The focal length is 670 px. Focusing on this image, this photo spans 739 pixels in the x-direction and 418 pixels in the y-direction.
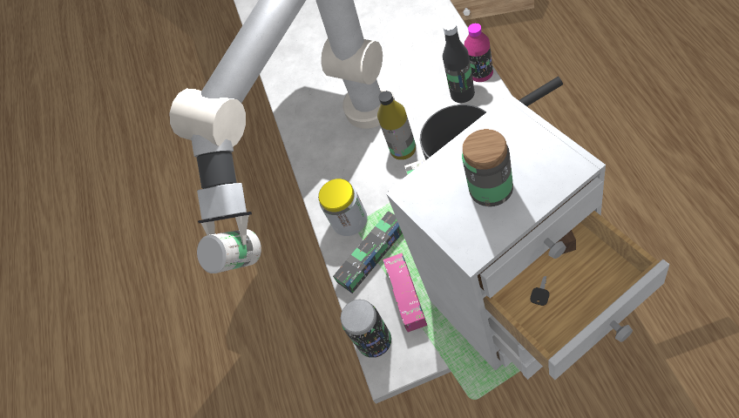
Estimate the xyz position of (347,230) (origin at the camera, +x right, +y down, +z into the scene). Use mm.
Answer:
(-49, 48, 1503)

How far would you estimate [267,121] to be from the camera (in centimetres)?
292.2

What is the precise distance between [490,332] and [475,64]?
736 mm

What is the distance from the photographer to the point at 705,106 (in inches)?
96.19

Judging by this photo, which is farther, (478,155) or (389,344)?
(389,344)

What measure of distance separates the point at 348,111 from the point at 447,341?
0.643 m

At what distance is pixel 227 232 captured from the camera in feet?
4.297

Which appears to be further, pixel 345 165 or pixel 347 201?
pixel 345 165

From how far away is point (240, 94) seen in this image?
1304mm

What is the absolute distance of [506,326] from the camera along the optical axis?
3.449 feet

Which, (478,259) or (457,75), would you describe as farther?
(457,75)

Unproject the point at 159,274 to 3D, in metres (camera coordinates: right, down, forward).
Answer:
(-0.820, 0.257, 2.640)

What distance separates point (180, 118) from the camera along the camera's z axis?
4.242ft

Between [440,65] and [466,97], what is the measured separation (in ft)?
0.476

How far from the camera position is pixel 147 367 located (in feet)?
8.005

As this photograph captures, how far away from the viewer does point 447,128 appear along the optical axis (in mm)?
1588

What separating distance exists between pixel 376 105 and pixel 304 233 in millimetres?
1016
